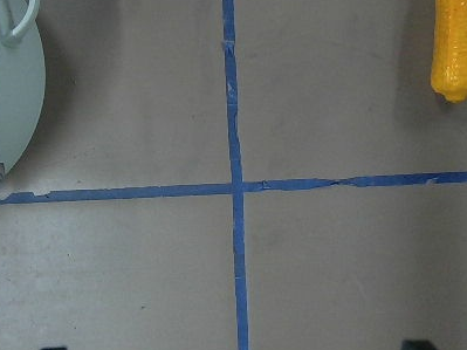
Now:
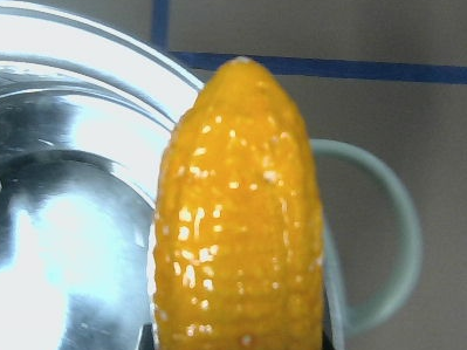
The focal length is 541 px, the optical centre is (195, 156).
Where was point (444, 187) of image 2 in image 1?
[160, 0]
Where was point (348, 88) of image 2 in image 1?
out of view
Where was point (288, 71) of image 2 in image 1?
out of view
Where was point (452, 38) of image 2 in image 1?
out of view
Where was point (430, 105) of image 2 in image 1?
out of view
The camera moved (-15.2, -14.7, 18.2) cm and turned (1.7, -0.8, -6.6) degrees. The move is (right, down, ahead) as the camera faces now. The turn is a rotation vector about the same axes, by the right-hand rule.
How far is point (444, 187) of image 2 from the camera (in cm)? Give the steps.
Same point in image 1: (160, 0)
Lens distortion: small
Without the rotation = (160, 0) rotated by (-1.7, 0.8, 6.6) degrees = (185, 15)
Disparity in x = 185 - 444 = -259 px
Pixels from centre = 185 - 195 = -10 px
Depth = (focal length * move right - pixels from centre * move ahead) / disparity = (541 * (-15.2) - (-10) * 18.2) / (-259) = (-8223.2 - (-182)) / (-259) = -8041.2 / (-259) = 31.0 cm
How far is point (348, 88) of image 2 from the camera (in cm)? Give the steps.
Same point in image 1: out of view, so can't triangulate
Depth by eye ≈ 31.2 cm
